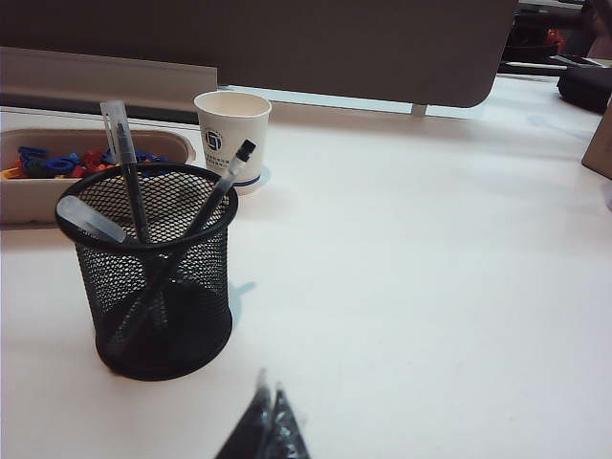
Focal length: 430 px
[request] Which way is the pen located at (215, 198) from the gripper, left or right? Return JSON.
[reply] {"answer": "left"}
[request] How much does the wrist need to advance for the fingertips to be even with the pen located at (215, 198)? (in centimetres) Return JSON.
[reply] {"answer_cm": 15.1}
